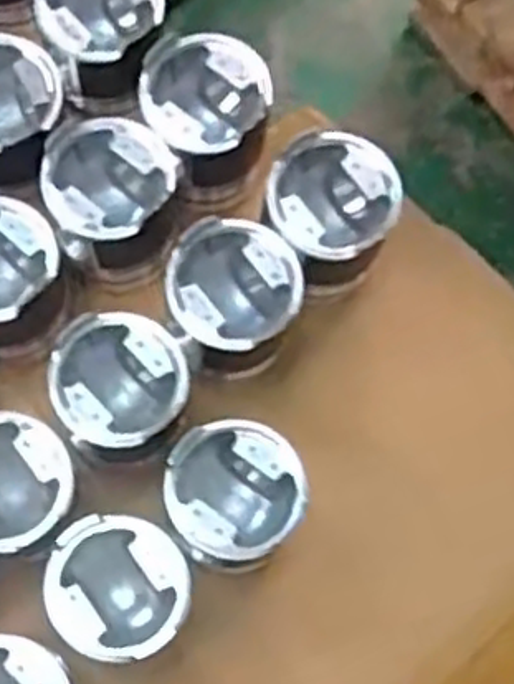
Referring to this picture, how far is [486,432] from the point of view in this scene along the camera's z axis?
0.83 m

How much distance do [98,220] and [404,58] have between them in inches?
25.95

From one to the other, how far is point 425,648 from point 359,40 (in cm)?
79.2

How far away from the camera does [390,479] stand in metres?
0.81

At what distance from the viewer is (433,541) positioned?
798 mm

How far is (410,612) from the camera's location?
2.534 feet

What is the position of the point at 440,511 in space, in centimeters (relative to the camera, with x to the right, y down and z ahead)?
(15.0, 13.9, 80.8)

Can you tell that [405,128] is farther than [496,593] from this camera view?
Yes

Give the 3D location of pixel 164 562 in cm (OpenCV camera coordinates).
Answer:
(-6.3, 15.2, 66.1)

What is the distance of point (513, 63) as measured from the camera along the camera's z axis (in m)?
1.18

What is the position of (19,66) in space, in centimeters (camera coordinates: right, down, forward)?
(-18.4, -20.9, 78.4)

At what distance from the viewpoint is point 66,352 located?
2.309 ft

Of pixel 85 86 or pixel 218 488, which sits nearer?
pixel 218 488

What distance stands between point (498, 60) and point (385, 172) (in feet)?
1.56

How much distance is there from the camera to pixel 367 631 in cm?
76.3

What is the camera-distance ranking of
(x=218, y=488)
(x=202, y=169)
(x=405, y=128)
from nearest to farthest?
(x=218, y=488) → (x=202, y=169) → (x=405, y=128)

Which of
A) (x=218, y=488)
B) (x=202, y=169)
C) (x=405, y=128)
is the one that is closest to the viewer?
(x=218, y=488)

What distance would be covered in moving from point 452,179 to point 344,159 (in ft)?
1.64

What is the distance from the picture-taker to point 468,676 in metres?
0.75

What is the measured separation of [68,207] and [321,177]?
0.658 ft

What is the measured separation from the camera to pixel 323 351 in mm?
832

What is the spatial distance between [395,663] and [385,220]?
1.110 feet

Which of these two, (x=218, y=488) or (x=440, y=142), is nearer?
(x=218, y=488)
